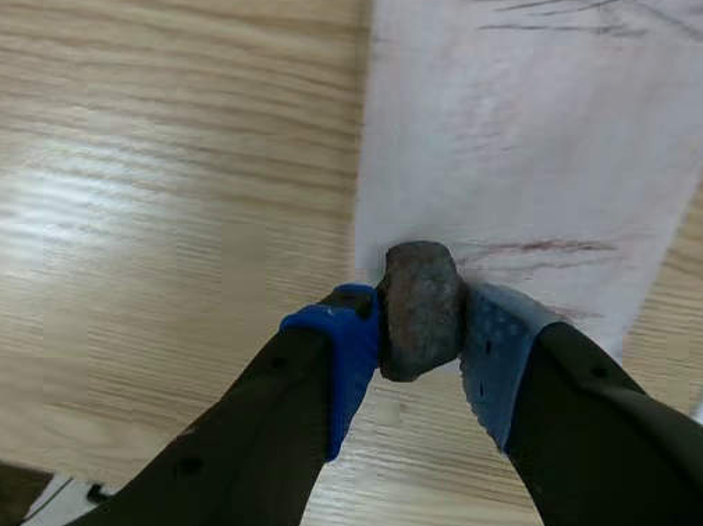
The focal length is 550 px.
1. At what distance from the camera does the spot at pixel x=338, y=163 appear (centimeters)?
12.2
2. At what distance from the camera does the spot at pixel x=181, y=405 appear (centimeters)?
16.8
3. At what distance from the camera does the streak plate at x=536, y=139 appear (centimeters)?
10.4
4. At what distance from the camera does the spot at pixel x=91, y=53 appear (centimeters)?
11.9
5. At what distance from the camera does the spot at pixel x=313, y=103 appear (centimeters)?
11.6
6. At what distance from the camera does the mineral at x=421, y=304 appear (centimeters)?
12.5
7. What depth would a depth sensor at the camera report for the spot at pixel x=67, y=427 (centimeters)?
18.3
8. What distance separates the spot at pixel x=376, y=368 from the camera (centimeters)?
14.8
